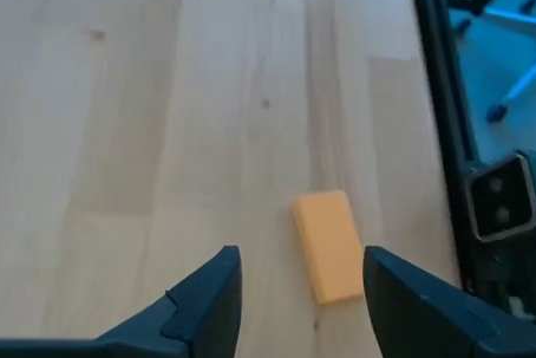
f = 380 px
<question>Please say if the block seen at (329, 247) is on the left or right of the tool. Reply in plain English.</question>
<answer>Should be right.</answer>
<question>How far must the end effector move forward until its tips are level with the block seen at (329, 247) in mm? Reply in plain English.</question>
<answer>100 mm ahead.</answer>
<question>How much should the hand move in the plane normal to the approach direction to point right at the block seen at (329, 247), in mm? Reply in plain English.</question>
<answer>Move the gripper 28 mm to the right and 44 mm down.</answer>
